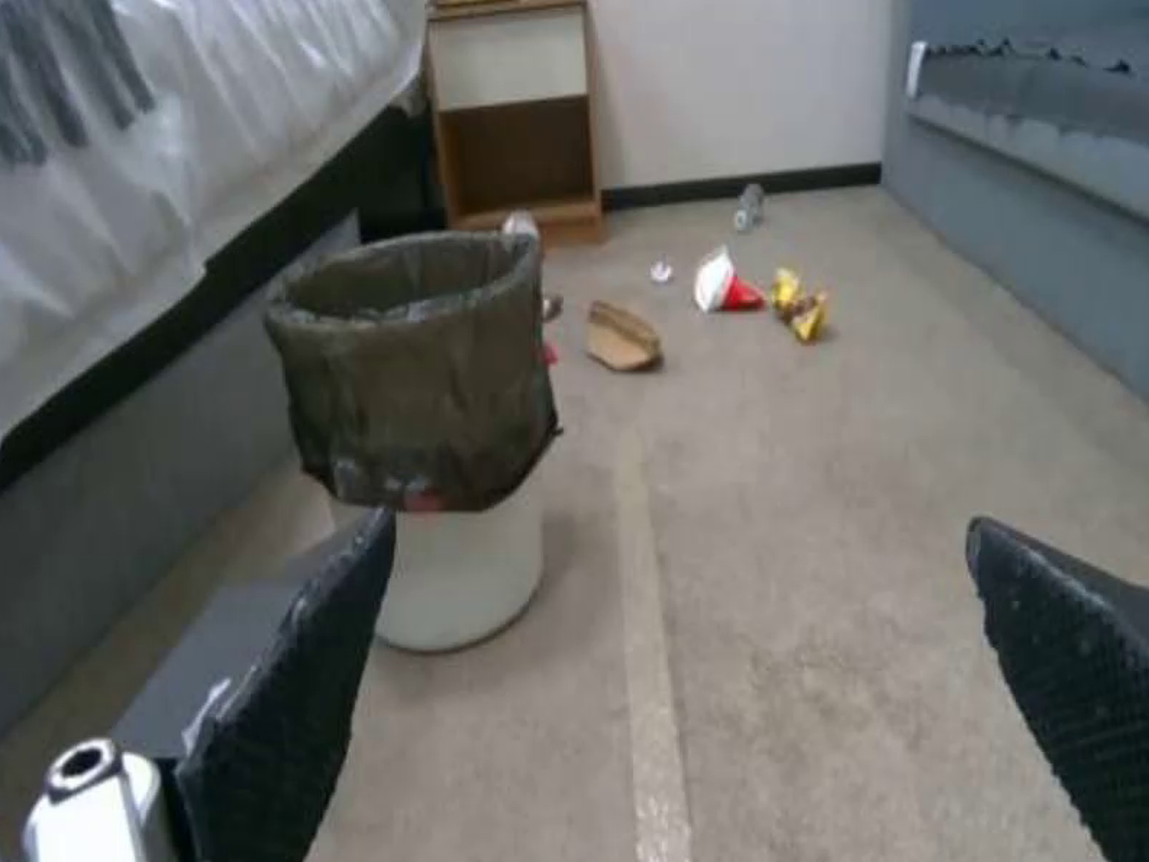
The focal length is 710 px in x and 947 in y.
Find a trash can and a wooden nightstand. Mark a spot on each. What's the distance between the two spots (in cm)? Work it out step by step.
Trash can: at (407, 336), depth ≈ 53.9 cm
Wooden nightstand: at (513, 58), depth ≈ 158.4 cm
Offset in the image plane ≈ 68.2 cm
Depth offset = 158.4 - 53.9 = 104.5 cm
Distance = √(offset in the image plane² + depth offset²) = √(68.2² + 104.5²) = 124.8 cm
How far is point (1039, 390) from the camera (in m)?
0.97
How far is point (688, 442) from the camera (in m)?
0.95
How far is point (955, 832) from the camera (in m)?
0.48
